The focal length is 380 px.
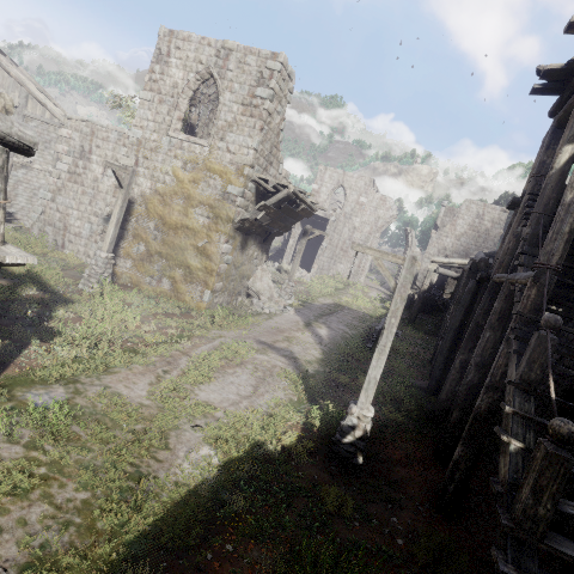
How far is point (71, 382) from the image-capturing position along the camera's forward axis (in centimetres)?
845

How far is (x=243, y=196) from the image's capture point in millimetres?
16451

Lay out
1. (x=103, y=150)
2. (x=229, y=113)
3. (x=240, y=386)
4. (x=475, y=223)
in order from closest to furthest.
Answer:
(x=240, y=386), (x=229, y=113), (x=103, y=150), (x=475, y=223)

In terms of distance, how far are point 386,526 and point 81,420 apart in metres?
5.77

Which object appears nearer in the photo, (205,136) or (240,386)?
(240,386)

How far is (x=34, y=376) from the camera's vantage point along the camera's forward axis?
8.44 meters

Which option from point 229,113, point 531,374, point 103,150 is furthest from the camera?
point 103,150

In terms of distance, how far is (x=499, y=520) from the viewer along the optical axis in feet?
14.4

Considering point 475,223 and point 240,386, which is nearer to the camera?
point 240,386

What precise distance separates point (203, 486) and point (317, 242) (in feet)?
114

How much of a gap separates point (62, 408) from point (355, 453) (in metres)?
5.80

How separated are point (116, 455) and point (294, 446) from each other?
3685mm

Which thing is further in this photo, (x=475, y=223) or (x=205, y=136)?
(x=475, y=223)

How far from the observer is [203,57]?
1653 cm

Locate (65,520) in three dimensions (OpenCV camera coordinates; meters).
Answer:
(-2.80, 2.96, 5.16)

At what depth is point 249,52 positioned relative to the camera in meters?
16.0

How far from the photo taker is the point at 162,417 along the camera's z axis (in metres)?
7.94

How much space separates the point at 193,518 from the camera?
590 centimetres

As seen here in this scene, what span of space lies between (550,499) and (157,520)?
16.6 feet

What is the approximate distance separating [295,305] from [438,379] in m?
10.1

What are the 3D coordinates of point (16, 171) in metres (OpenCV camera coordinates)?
(-16.46, -7.09, 24.33)

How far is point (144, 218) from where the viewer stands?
17.4 metres

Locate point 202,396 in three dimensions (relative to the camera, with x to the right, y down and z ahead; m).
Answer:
(-1.99, 2.61, 9.43)
